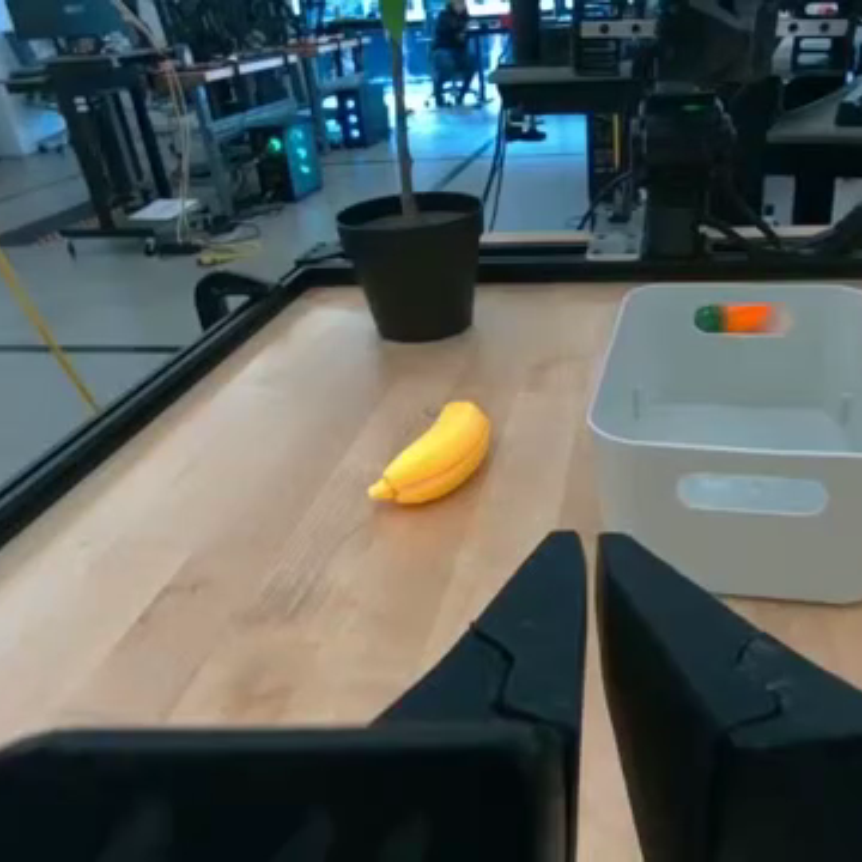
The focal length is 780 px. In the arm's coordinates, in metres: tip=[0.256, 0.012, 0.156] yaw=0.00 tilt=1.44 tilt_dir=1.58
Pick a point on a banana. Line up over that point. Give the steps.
Banana: pixel (439, 458)
Where the gripper would land: below the image
Offset right in the image ≈ -0.066 m
Offset up in the image ≈ 0.285 m
Image right, in the arm's axes = (cos(yaw), sin(yaw)) = (cos(0.00), sin(0.00)) = (1.000, 0.000)
Image up, in the arm's axes = (-sin(yaw), cos(yaw)) = (0.000, 1.000)
Move = offset right * image right + offset up * image up = -0.066 * (1.000, 0.000) + 0.285 * (0.000, 1.000) = (-0.066, 0.285) m
Goal = tip + move = (0.256, 0.012) + (-0.066, 0.285) = (0.190, 0.297) m
Length of the move = sqrt((-0.066)^2 + 0.285^2) = 0.293 m
Lined up before the move (within 0.02 m)? 0.293 >= 0.02, so no
